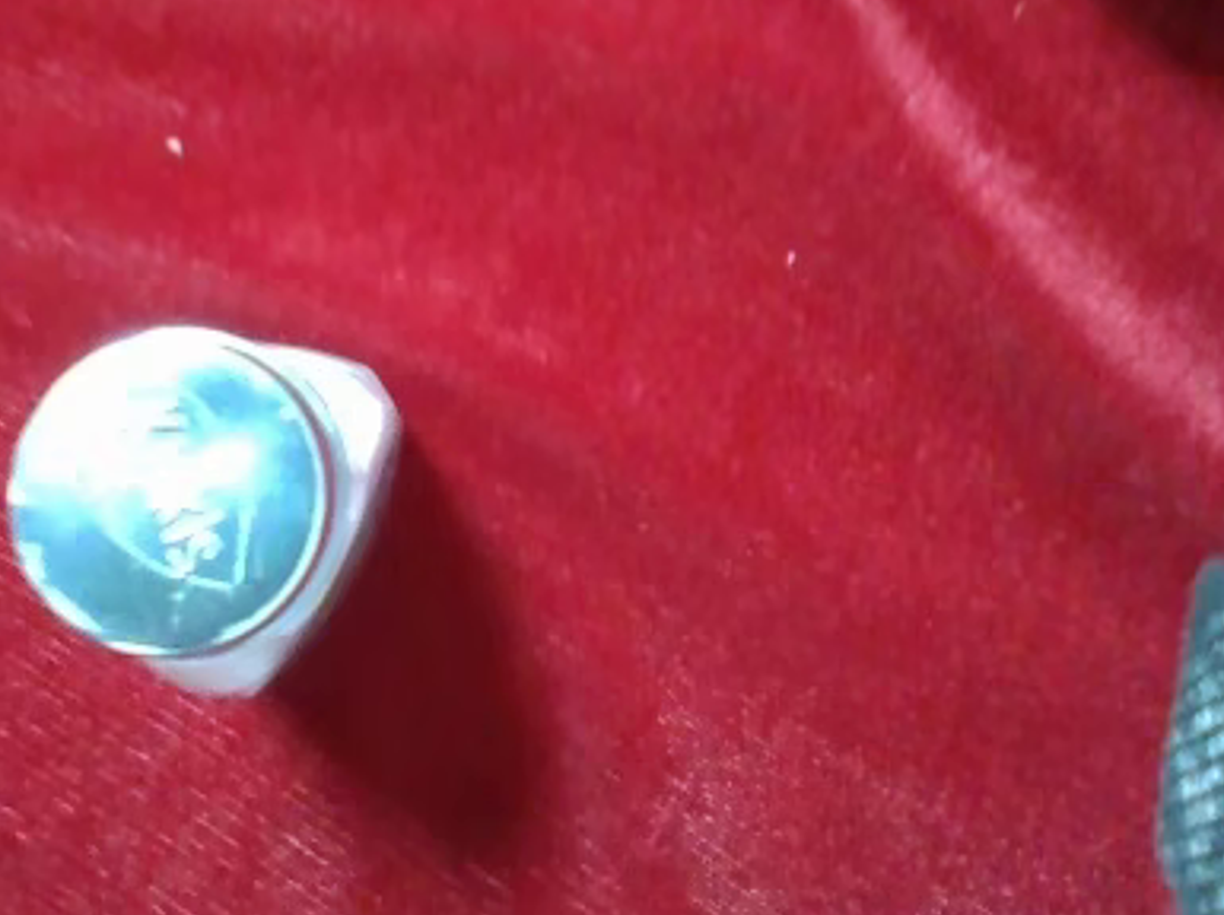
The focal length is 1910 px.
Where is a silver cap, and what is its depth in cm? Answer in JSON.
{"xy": [173, 474], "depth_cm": 18.5}
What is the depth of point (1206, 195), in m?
0.268
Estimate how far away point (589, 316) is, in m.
0.270
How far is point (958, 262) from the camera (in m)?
0.267
